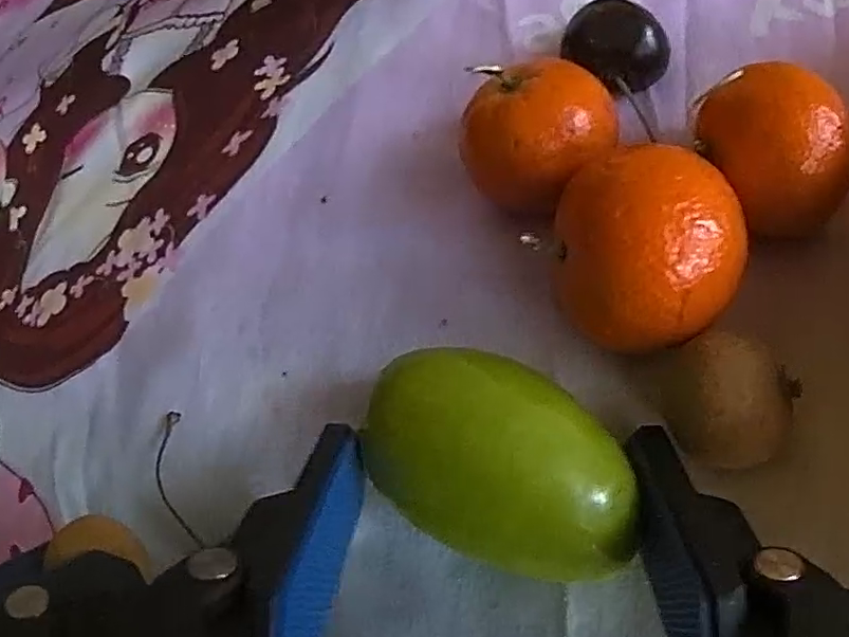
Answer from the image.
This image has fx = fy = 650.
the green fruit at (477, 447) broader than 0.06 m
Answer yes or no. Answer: no
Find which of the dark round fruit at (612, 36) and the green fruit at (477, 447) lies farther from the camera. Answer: the dark round fruit
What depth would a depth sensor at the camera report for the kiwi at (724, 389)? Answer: 0.105 m
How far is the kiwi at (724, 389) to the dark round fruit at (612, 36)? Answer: 0.093 m
